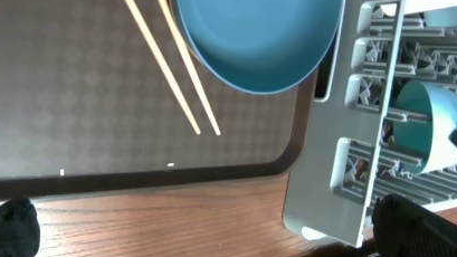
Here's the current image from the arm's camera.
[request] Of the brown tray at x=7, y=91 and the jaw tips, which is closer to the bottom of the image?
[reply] the jaw tips
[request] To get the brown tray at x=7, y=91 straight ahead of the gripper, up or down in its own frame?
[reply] down
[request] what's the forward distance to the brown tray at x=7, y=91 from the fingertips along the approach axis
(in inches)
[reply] 6.6 inches
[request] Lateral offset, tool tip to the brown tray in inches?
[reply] left: 5.7 inches
